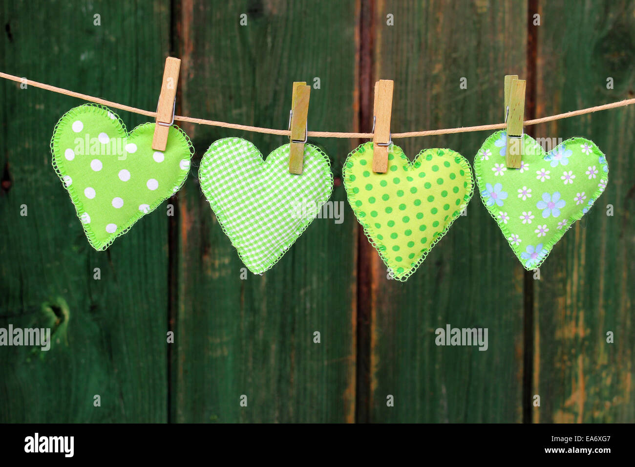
Question: Compare the green polka dot heart near column 116, row 169 with the spot at pixel column 54, row 267: which one is closer to the camera? Reply in plain English.
Answer: Looking at the green polka dot heart near column 116, row 169 and the spot at pixel column 54, row 267, what sits nearer the lens is the green polka dot heart near column 116, row 169.

Question: How far does the wooden clothespin near column 166, row 103 lie from the point of view of this shot? Reply in plain English.
Answer: Measured from the camera, the wooden clothespin near column 166, row 103 is 56.6cm away.

Question: How far is it from the wooden clothespin near column 166, row 103 over to the gingham checkered heart near column 264, row 196? Reply in plain English.
Answer: The distance from the wooden clothespin near column 166, row 103 to the gingham checkered heart near column 264, row 196 is 10.2cm.

Question: How far do you reckon the spot at pixel column 54, row 267 is from the green polka dot heart near column 116, row 169? Reply in plain English.
Answer: The distance of the spot at pixel column 54, row 267 from the green polka dot heart near column 116, row 169 is about 14.9cm.

Question: Which is farther from the spot the photo was taken from, the spot at pixel column 33, row 244 or the gingham checkered heart near column 264, row 196? Reply in plain English.
Answer: Between the spot at pixel column 33, row 244 and the gingham checkered heart near column 264, row 196, the more distant from the lens is the spot at pixel column 33, row 244.

Question: Camera distance of the spot at pixel column 522, row 177? Reply in plain English.
Answer: From where the picture was taken, the spot at pixel column 522, row 177 is about 57.8cm away.

Question: What's the as-the-crow-flies distance from the spot at pixel column 522, row 177 to the spot at pixel column 411, row 170? Reply in plain English.
Answer: The distance separating the spot at pixel column 522, row 177 and the spot at pixel column 411, row 170 is roughly 8.6cm.

Question: what is distance of the spot at pixel column 411, row 170 to the camera
Reply in plain English.
Answer: The spot at pixel column 411, row 170 appears at a camera distance of 58.4cm.

